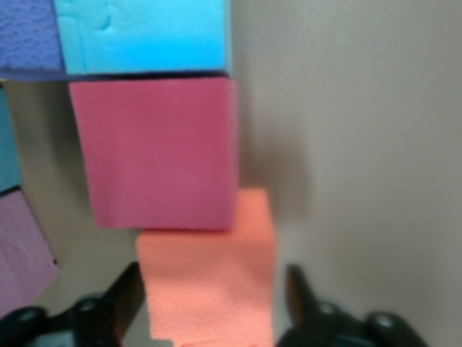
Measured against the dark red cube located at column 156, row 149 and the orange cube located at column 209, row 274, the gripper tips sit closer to the orange cube.
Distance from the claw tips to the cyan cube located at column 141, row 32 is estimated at 133 mm.
